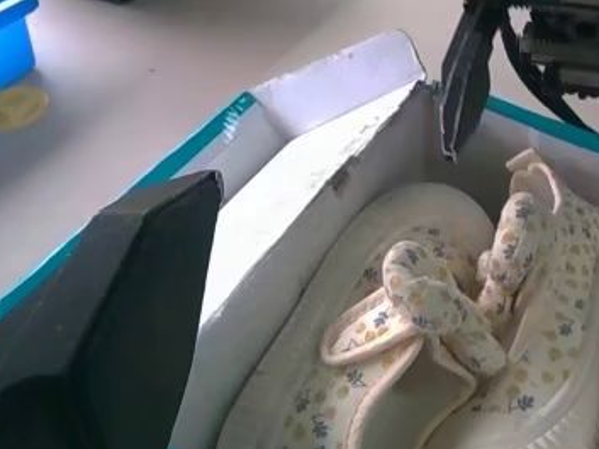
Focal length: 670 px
(1) camera distance: the spot at (158, 253) less than the spot at (565, 66)?
[A] Yes [B] No
Solution: [A]
(2) Please tell me whether the spot at (369, 2) or the spot at (60, 343) is farther from the camera.
[A] the spot at (369, 2) [B] the spot at (60, 343)
Solution: [A]
(3) So how far away from us is the spot at (469, 112) in this picture?
[A] 0.74 m [B] 0.15 m [C] 0.26 m [D] 0.44 m
Solution: [C]
(4) Work out how much farther the spot at (574, 41) lies from the camera than the spot at (61, 414) does.
[A] 0.08 m [B] 0.05 m [C] 0.18 m [D] 0.12 m
Solution: [C]
